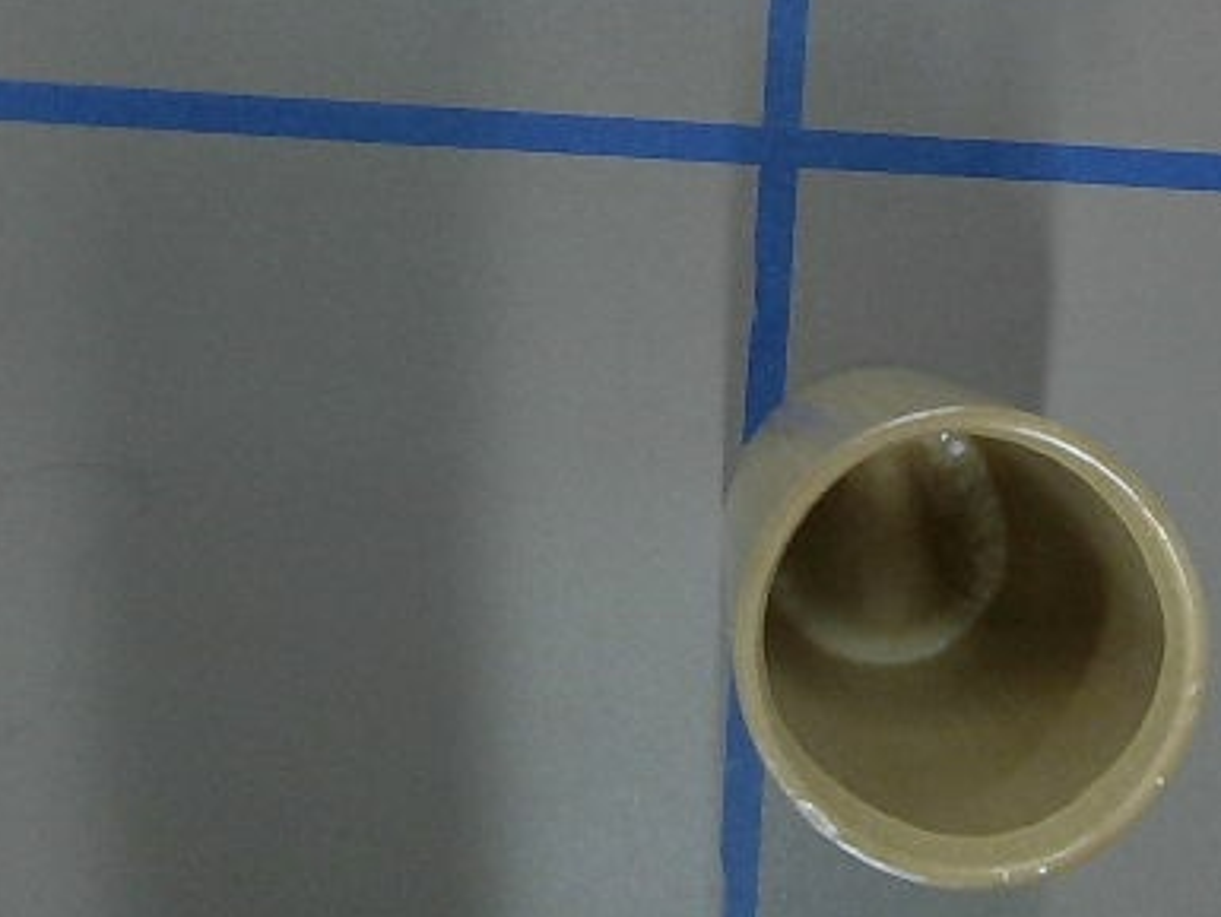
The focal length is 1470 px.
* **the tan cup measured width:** 8.1 cm.
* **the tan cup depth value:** 37.1 cm.
